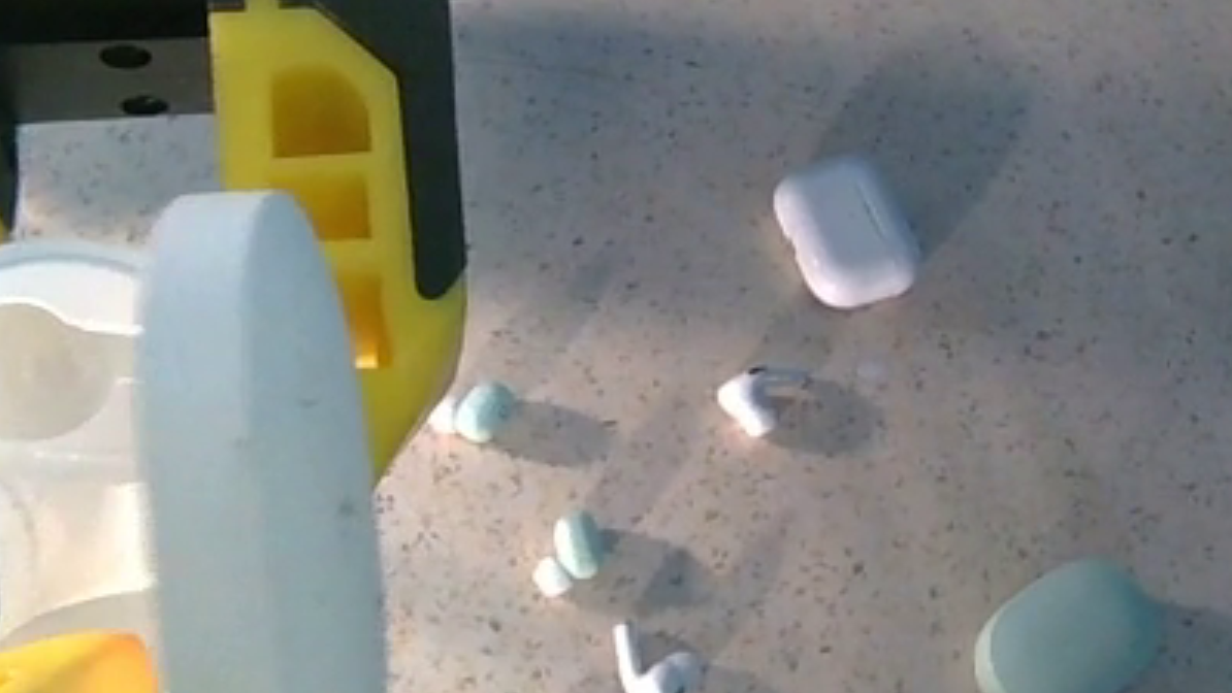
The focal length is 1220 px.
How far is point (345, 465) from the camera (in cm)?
11.0
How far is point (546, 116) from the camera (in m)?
0.481
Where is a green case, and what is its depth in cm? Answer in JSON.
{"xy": [1069, 641], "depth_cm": 37.5}
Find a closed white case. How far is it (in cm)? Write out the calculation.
Location: (843, 236)
Opposite edges: (812, 163), (881, 302)
Span in the image = sqrt((881 - 812)^2 + (302 - 163)^2) = 155 px
Real span ≈ 5.9 cm
Distance = focal length * real span / span in the image = 1220 * 5.9 / 155 = 46.4 cm
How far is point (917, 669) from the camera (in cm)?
39.1
